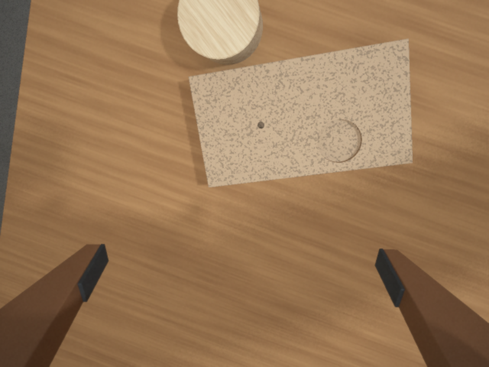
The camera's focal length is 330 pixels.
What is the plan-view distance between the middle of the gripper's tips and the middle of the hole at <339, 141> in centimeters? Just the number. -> 6
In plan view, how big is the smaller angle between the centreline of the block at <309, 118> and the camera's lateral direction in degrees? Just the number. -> 9
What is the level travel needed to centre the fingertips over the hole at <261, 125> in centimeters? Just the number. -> 3
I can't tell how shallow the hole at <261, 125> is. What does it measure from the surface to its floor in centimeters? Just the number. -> 1
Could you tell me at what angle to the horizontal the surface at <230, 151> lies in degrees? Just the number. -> 0
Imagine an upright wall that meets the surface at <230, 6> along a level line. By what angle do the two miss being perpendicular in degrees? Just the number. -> 0
